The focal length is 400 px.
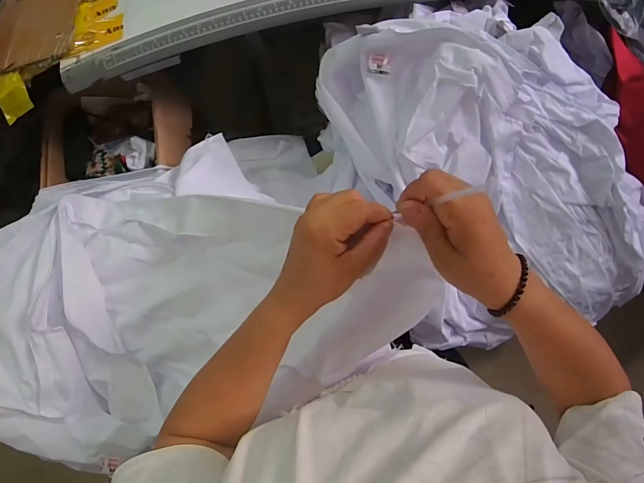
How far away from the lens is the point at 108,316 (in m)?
0.545

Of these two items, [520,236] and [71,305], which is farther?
[520,236]

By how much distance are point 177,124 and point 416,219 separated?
67.5cm

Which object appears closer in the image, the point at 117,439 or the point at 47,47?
the point at 117,439

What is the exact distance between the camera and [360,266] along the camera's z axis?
1.032 feet

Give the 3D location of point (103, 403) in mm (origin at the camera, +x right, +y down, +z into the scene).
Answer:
(-323, 252, 511)

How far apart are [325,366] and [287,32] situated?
3.574ft

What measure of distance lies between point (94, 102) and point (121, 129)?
0.140 metres

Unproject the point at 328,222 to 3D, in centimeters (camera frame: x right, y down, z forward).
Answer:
(0.5, -1.4, 30.4)

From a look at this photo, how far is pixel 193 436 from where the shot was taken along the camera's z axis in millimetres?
339

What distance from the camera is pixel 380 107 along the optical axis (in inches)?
22.53

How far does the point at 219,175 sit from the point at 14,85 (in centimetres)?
45.8

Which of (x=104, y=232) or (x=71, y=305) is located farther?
(x=104, y=232)

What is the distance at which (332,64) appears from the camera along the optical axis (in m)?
0.590

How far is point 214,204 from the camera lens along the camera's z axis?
1.648ft

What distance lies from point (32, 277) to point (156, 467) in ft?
1.381

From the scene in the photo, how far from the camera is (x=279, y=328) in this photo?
33.3 centimetres

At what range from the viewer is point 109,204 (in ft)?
2.080

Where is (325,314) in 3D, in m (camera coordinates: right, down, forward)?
(0.005, 0.082, 0.448)

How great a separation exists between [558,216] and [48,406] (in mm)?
868

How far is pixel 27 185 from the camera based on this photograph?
1246 mm
